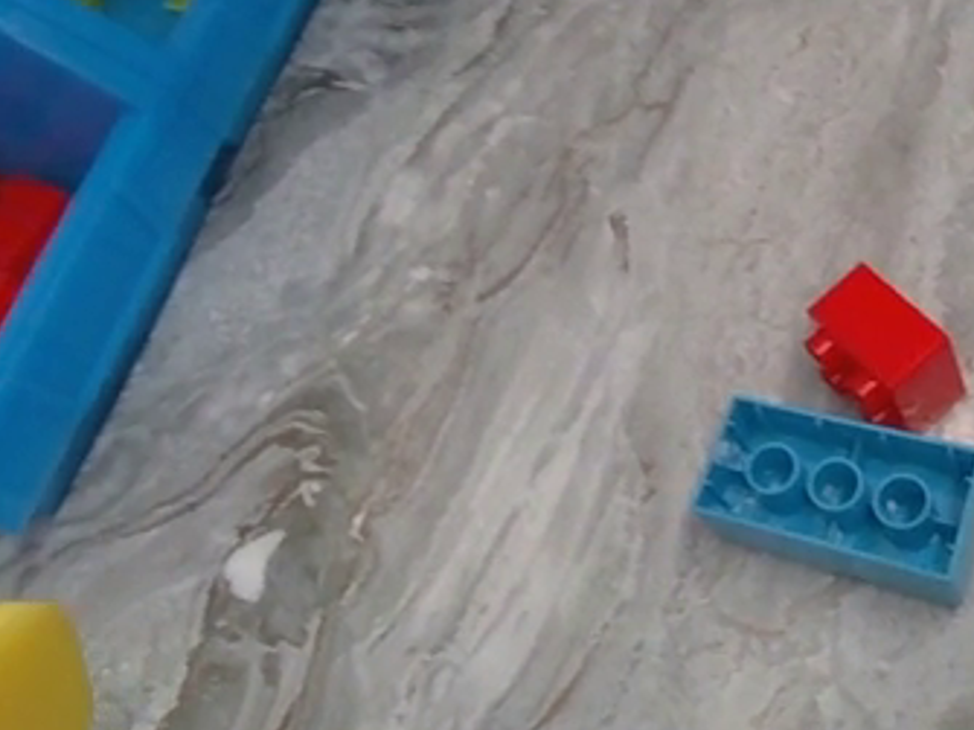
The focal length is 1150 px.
Q1. What is the remaining forward travel for the fingers to reach the single blue brick @ x=841, y=492? Tell me briefly.
A1. 0.153 metres more.

Q2. What lateral offset separates the small red brick @ x=882, y=344 from the gripper's fingertips? Tell me briefly.
A2. Probably 0.057 metres to the right.

Q3. Tell me whether the single blue brick @ x=841, y=492 is left or right of the end effector. Tell me briefly.
A3. That's right.

Q4. if the hand moves 0.2 metres straight ahead, does it still fall short of the small red brick @ x=882, y=344
Write 1 for yes and 0 for no.
A4. 0

